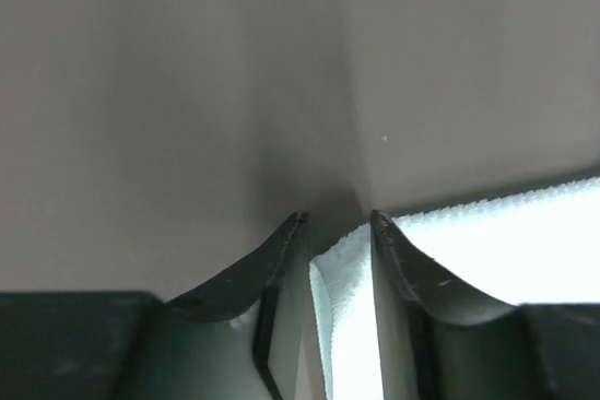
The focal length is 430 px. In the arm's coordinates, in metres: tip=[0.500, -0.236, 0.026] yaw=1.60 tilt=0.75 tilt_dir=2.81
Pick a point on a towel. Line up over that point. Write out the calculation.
Towel: pixel (595, 239)
Where the gripper would land: (334, 219)
Error right in the picture: about 0.122 m
Error up in the picture: about -0.023 m
Picture right, in the arm's axes = (cos(yaw), sin(yaw)) = (cos(1.60), sin(1.60)) = (-0.029, 1.000)
Picture up, in the arm's axes = (-sin(yaw), cos(yaw)) = (-1.000, -0.029)
Move = error right * picture right + error up * picture up = 0.122 * (-0.029, 1.000) + (-0.023) * (-1.000, -0.029) = (0.019, 0.123) m
Goal = tip + move = (0.500, -0.236) + (0.019, 0.123) = (0.519, -0.113) m
Distance to move = sqrt(0.019^2 + 0.123^2) = 0.124 m
Lined up to begin with (within 0.02 m)? 0.124 >= 0.02, so no
